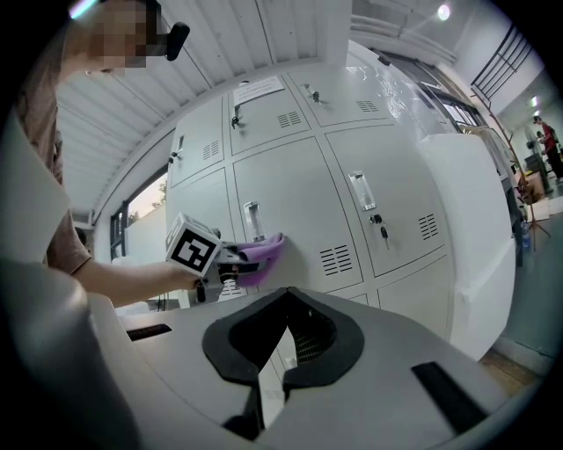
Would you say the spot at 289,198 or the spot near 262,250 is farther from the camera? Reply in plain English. Between the spot at 289,198 and the spot near 262,250, the one lying at greater depth is the spot at 289,198.
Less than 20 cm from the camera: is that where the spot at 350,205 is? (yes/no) No
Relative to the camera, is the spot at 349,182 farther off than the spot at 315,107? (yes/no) No
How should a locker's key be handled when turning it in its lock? Grip its head and turn gently.
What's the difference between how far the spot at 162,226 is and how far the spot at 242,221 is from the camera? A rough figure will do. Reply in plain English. The front-to-back separation from the spot at 242,221 back to the spot at 162,226 is 94 cm.
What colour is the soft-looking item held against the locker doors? It is purple.
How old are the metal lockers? The photo doesn't show how old the lockers are, so I can't tell.
